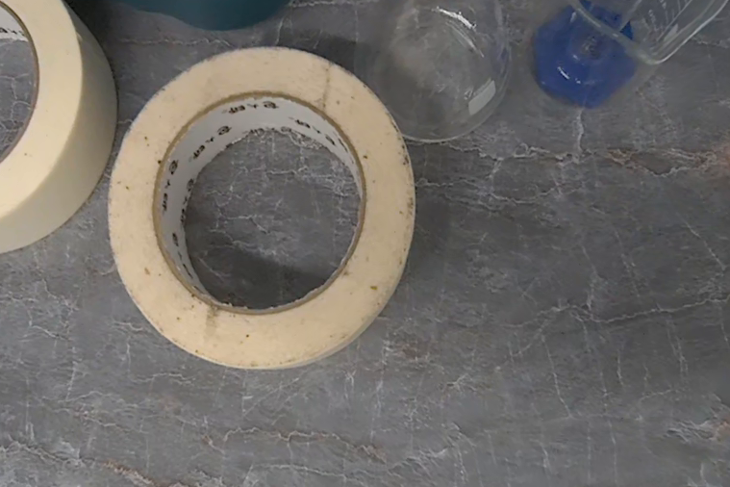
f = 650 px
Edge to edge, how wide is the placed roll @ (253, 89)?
11.6 cm.
